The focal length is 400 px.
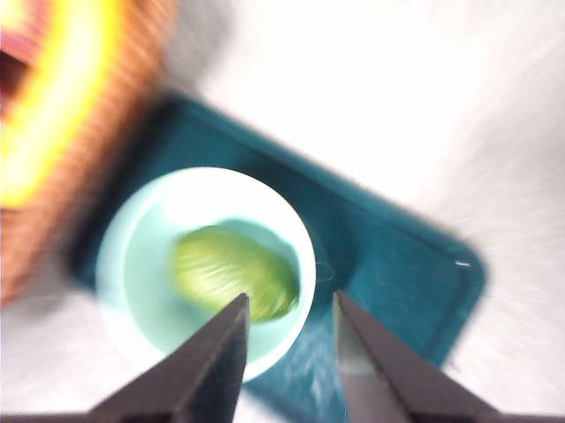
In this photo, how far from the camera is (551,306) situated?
0.244m

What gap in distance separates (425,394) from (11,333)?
33.0cm

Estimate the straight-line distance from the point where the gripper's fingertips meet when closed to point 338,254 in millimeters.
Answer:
144

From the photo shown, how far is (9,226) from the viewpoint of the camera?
0.236 meters

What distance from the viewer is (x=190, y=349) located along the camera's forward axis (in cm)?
8.7

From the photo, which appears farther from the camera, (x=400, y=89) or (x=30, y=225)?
(x=400, y=89)

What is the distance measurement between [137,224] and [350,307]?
172 millimetres

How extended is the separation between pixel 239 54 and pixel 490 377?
273mm

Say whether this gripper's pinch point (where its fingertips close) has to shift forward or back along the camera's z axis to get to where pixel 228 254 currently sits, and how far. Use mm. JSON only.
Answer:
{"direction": "forward", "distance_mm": 103}

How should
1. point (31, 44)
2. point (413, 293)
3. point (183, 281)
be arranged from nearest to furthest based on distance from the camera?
point (183, 281) < point (413, 293) < point (31, 44)

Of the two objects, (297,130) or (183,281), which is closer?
(183,281)

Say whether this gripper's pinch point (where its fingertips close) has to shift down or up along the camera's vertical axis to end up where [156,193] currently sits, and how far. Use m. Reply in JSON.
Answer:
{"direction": "up", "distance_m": 0.040}

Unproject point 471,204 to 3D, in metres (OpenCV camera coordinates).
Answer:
(0.117, -0.004, 0.257)

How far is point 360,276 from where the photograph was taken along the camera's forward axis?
26.0 centimetres

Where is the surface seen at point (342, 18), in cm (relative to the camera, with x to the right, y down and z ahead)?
(3.7, -13.5, 27.9)

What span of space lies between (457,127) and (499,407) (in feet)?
0.584

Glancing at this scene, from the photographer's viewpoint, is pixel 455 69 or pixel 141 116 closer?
pixel 455 69

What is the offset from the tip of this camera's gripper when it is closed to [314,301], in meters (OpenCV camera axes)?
(0.016, 0.031, 0.140)

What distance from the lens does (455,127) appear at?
264mm

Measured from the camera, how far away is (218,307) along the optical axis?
230 mm

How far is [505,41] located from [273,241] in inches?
7.91

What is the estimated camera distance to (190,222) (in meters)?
0.254

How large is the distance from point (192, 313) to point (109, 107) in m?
0.142

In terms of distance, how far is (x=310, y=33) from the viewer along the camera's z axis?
0.282 meters

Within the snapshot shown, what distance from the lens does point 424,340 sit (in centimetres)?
25.0

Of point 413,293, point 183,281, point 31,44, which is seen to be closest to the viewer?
point 183,281

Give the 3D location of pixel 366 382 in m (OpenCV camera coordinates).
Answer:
(0.017, 0.038, 0.087)
